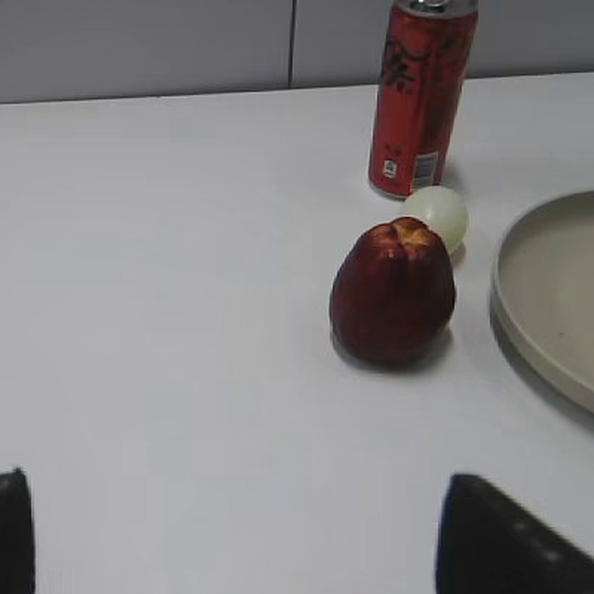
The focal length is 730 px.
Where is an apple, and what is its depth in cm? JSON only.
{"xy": [394, 291], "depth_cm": 41.8}
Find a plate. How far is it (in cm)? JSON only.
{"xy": [573, 343], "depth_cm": 45.8}
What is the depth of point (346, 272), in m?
0.43
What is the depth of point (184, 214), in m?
0.56
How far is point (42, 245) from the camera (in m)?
0.54
